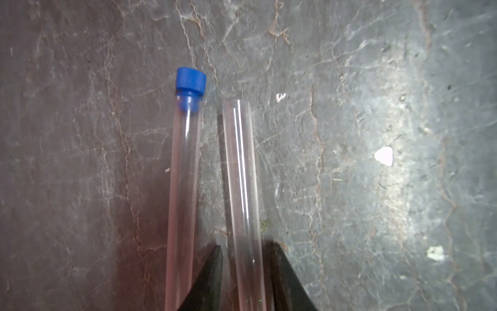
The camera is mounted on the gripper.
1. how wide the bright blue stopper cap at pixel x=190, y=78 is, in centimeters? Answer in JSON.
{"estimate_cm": 1.5}
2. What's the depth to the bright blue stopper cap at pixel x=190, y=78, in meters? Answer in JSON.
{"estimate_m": 0.092}
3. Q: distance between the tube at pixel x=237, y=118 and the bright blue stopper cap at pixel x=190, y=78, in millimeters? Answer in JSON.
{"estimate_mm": 31}
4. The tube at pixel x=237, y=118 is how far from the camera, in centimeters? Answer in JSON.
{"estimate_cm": 10.0}
